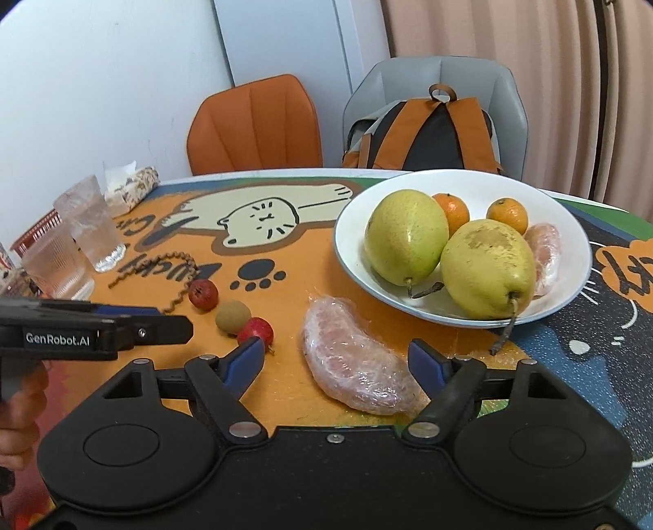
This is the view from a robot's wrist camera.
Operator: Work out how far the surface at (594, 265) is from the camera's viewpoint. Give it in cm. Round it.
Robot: about 20 cm
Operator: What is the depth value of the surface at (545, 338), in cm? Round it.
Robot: about 17 cm
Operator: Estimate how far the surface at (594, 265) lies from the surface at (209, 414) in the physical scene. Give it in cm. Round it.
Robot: about 30 cm
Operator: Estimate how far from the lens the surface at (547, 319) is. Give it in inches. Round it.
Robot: about 7 in
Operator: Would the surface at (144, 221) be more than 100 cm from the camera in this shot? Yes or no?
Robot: no
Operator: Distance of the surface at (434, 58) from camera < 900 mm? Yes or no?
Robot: yes
